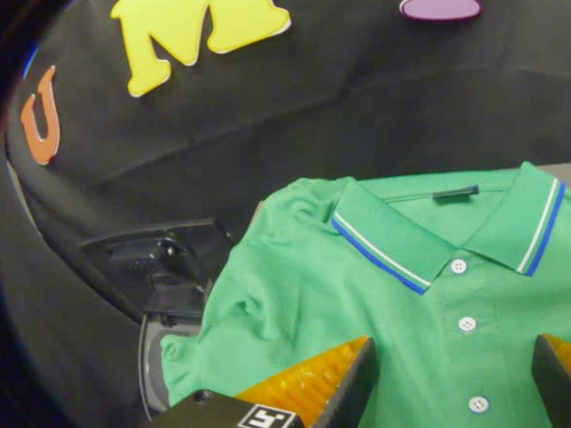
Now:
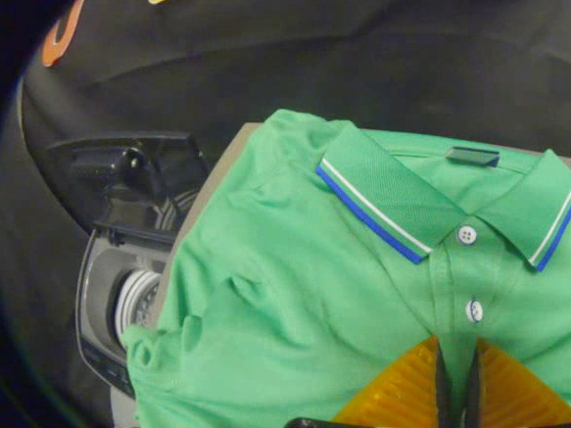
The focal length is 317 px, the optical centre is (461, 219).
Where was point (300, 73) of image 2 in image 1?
[300, 143]
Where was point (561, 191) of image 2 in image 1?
[540, 200]
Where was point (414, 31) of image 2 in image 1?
[390, 81]
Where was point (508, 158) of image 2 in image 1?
[495, 180]
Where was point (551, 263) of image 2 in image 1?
[552, 259]
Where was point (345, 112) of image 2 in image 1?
[349, 170]
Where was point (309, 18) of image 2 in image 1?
[290, 90]
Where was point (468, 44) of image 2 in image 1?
[443, 81]
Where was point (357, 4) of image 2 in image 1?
[330, 68]
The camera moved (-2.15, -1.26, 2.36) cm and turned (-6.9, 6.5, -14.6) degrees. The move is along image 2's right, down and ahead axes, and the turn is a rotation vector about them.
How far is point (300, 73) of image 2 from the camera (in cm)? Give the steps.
Same point in image 1: (300, 143)
Lens distortion: too large to triangulate
Depth by eye ≈ 48.1 cm
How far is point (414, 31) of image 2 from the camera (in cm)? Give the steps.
Same point in image 1: (390, 81)
Lens distortion: too large to triangulate
Depth by eye ≈ 45.7 cm
